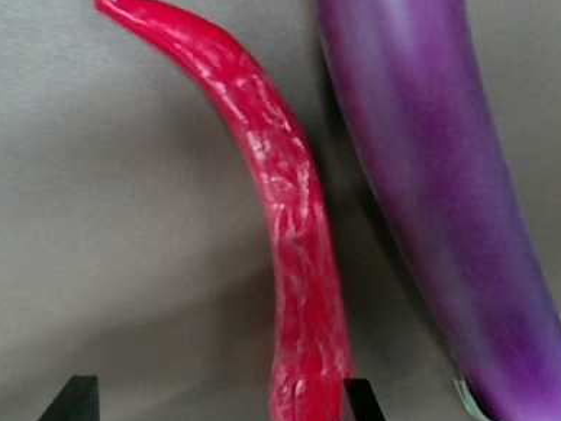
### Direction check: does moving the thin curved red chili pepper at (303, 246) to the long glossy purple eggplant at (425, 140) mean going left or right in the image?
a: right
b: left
a

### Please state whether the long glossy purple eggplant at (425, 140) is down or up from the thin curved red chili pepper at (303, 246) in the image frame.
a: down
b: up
b

